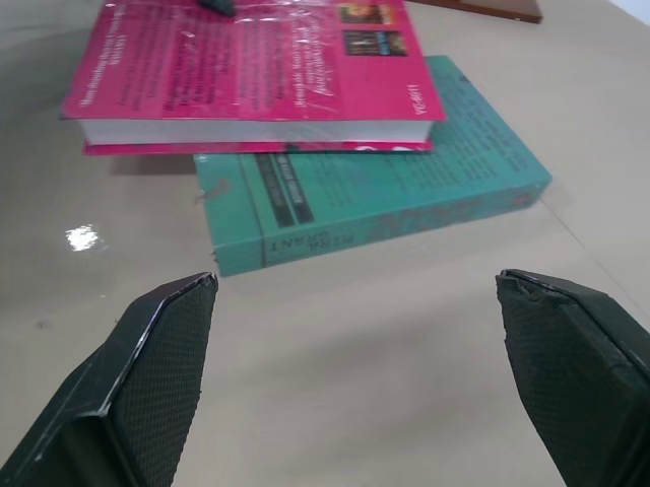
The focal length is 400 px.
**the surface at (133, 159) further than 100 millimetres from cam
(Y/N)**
Y

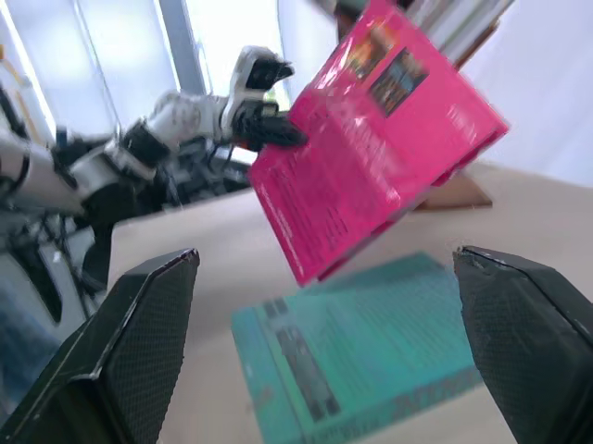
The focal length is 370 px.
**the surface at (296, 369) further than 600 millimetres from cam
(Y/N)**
N

